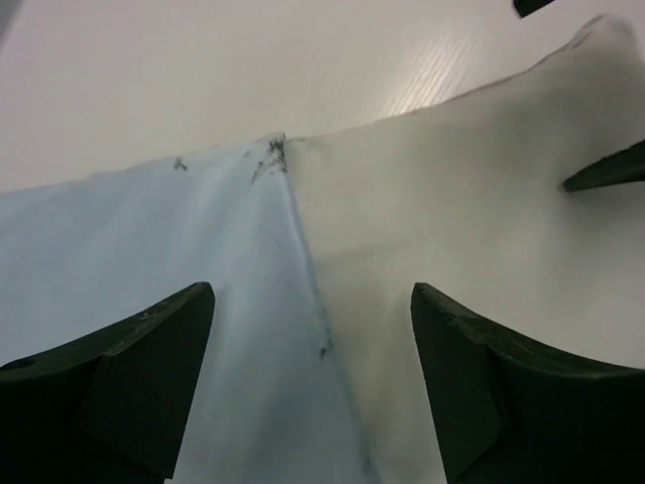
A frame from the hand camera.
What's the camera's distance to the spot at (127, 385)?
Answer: 3.4 inches
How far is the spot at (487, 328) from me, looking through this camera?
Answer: 3.8 inches
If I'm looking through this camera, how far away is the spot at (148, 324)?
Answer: 4.0 inches
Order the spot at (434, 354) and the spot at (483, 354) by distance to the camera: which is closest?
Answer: the spot at (483, 354)
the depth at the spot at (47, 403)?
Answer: 2.5 inches
